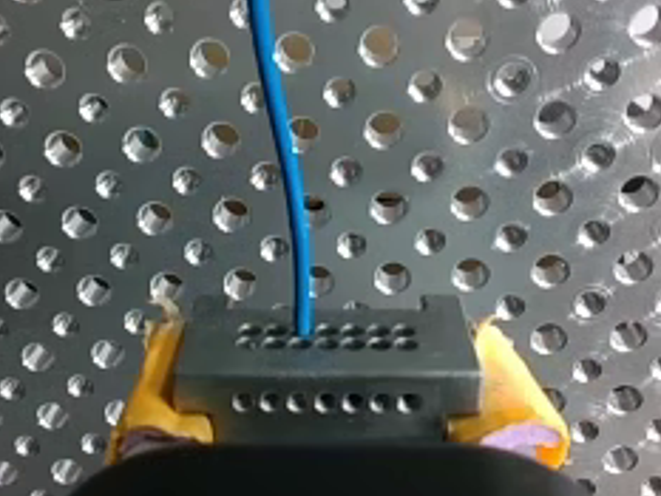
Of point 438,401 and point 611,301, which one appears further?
point 611,301

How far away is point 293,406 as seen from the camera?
0.12m

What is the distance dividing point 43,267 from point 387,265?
0.09m

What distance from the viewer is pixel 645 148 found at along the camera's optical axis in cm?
20.5

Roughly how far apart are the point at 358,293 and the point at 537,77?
71mm

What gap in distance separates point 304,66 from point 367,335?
0.10m

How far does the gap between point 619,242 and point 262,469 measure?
158 mm

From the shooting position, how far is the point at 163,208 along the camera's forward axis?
22.1 cm

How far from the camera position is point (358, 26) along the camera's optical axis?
196 millimetres

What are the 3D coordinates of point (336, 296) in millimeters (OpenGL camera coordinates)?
(1, -13, -226)

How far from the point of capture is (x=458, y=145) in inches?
8.13

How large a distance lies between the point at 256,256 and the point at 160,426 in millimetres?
108

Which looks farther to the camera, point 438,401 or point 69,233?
point 69,233

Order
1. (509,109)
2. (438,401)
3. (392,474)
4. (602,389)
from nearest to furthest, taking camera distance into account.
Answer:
1. (392,474)
2. (438,401)
3. (509,109)
4. (602,389)

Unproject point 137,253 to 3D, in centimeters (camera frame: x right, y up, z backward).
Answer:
(-5.1, -0.1, -22.4)

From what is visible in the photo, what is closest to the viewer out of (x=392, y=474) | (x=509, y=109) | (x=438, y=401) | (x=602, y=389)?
(x=392, y=474)

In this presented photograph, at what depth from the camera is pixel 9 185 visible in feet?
0.71

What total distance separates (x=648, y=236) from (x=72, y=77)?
146mm

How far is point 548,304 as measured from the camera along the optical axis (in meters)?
0.22

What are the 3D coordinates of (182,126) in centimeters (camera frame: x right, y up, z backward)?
(-3.6, 3.0, -20.8)

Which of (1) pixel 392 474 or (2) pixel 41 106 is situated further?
(2) pixel 41 106

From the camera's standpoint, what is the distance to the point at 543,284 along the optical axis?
0.22 m

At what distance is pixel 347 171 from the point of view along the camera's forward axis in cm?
21.4
